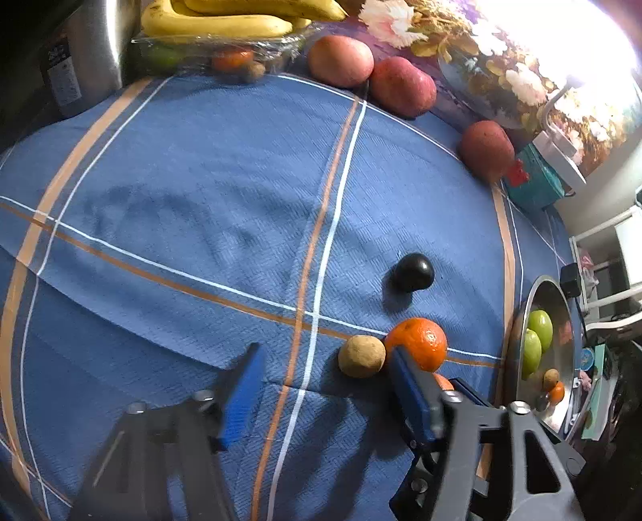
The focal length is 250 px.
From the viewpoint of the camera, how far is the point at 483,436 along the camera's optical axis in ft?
0.20

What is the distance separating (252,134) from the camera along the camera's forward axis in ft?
0.50

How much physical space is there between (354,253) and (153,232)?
0.412ft

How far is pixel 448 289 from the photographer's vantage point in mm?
174

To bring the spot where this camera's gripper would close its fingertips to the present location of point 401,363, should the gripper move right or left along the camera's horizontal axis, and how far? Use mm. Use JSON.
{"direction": "right", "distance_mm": 35}

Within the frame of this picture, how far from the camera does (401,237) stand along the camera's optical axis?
170 millimetres

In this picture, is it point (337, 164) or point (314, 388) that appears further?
point (337, 164)

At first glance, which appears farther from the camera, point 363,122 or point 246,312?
point 363,122

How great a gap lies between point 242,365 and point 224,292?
0.150ft

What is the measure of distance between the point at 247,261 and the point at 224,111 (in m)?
0.13

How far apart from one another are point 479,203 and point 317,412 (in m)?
0.25

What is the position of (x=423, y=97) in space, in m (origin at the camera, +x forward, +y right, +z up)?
(0.188, 0.102, 0.193)

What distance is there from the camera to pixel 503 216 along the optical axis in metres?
0.24

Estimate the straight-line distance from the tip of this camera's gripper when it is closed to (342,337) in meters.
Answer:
0.01

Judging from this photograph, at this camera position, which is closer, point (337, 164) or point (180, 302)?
point (180, 302)

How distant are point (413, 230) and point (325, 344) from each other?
0.11m

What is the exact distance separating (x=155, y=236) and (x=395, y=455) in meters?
0.20

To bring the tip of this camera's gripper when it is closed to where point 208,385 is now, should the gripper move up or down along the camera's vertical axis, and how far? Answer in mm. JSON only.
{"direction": "down", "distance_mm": 19}

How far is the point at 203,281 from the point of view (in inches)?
4.77

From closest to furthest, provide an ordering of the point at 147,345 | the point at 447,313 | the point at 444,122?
the point at 147,345, the point at 447,313, the point at 444,122

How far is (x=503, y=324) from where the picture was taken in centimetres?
19.0

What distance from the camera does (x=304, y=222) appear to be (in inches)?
5.85

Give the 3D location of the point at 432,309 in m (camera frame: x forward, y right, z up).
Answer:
(0.164, 0.077, -0.020)

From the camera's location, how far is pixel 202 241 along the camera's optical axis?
126 millimetres

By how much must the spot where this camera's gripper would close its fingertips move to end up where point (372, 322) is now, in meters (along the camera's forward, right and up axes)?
(0.017, 0.029, 0.010)

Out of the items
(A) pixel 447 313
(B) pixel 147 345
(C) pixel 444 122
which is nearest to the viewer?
(B) pixel 147 345

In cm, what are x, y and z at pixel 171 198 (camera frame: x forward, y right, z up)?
(12.4, -9.4, 5.1)
